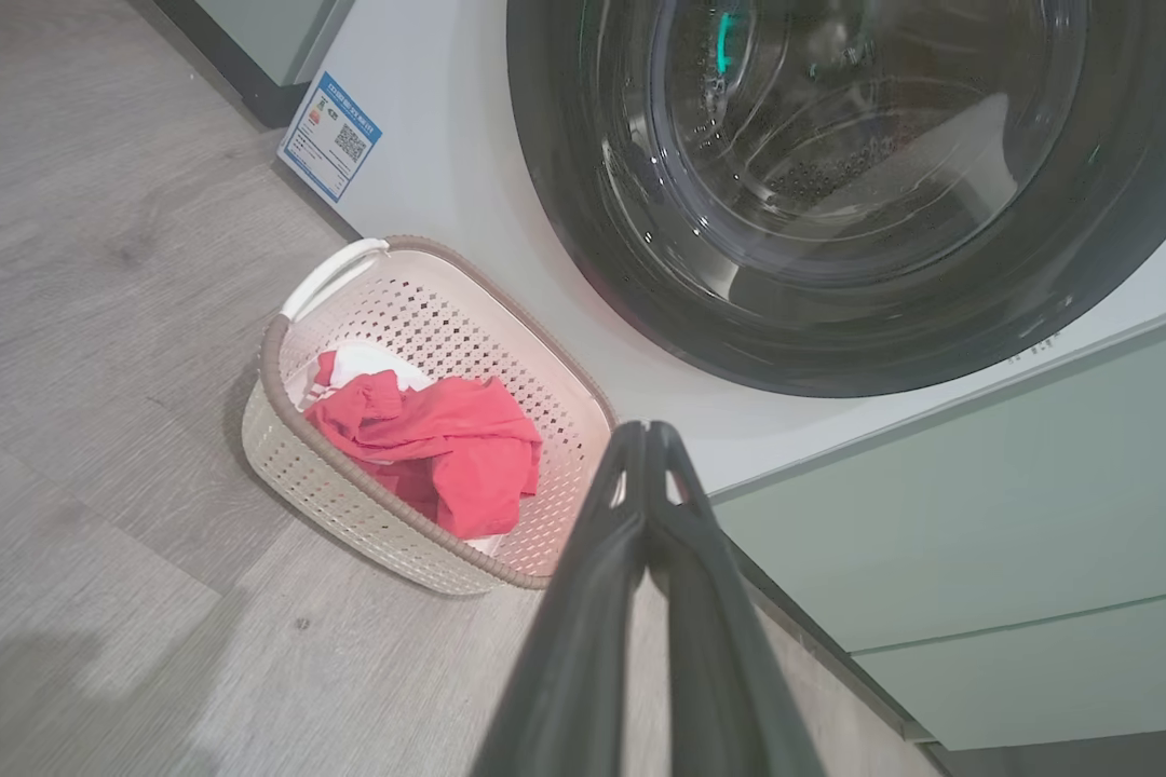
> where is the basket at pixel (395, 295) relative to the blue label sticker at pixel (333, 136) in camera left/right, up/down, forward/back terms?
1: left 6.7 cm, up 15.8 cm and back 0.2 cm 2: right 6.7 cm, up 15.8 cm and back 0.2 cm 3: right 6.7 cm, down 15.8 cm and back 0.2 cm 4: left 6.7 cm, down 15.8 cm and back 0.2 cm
3
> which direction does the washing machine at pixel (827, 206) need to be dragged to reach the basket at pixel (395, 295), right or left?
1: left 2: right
1
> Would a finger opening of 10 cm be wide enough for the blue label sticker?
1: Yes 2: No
1
